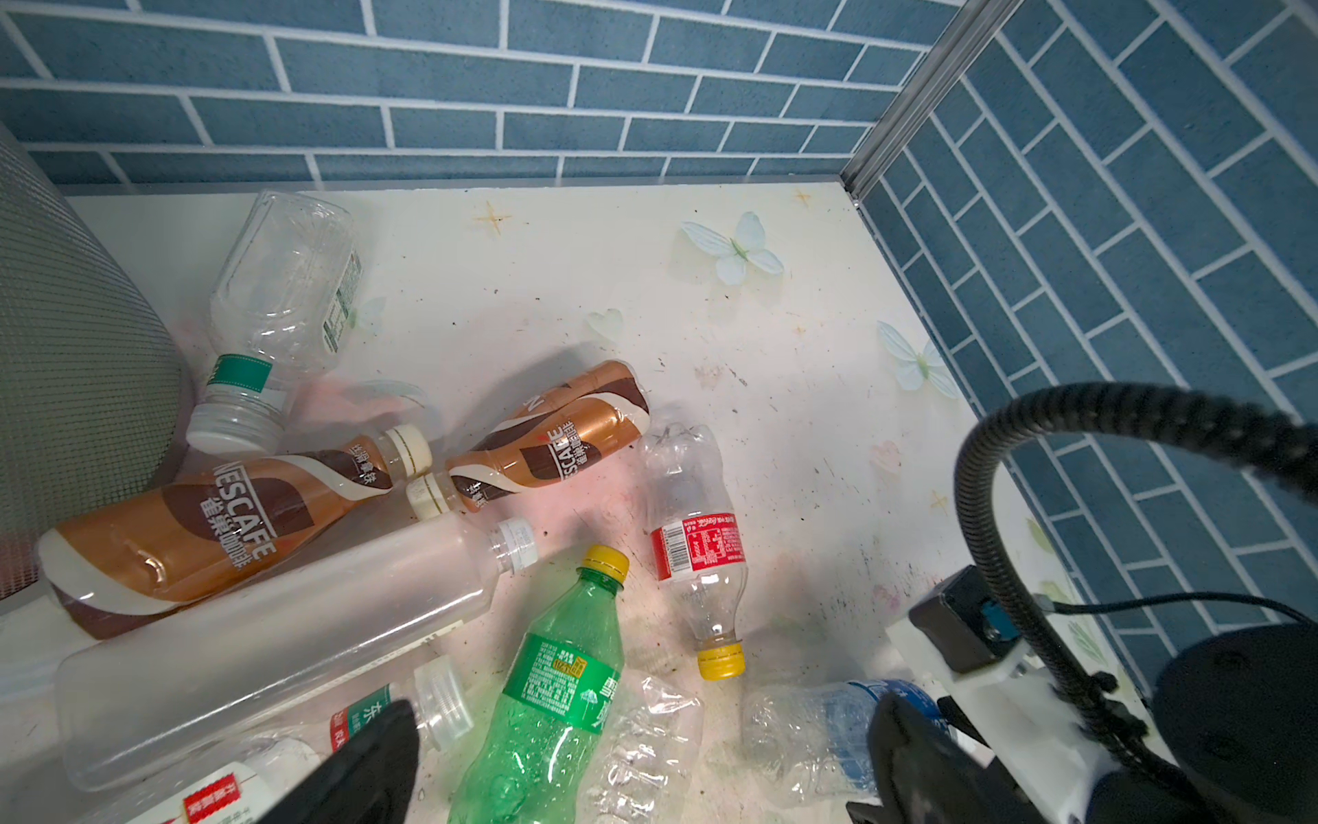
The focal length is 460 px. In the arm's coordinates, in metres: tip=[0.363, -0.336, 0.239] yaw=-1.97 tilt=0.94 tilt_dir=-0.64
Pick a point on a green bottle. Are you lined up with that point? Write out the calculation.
Green bottle: pixel (557, 685)
Going straight down, the gripper lands at: (532, 695)
Offset right in the image ≈ 0.011 m
Offset up in the image ≈ 0.005 m
Image right, in the arm's axes = (cos(yaw), sin(yaw)) = (cos(-1.97), sin(-1.97)) = (-0.389, -0.921)
Image up, in the arm's axes = (-sin(yaw), cos(yaw)) = (0.921, -0.389)
Move = offset right × image right + offset up × image up = 0.011 × (-0.389, -0.921) + 0.005 × (0.921, -0.389) = (0.000, -0.012) m
Target = tip + move = (0.363, -0.336) + (0.000, -0.012) = (0.363, -0.348) m
Length of the move = √(0.000² + (-0.012)²) = 0.012 m
Lined up (within 0.02 m)? 0.012 < 0.02, so yes
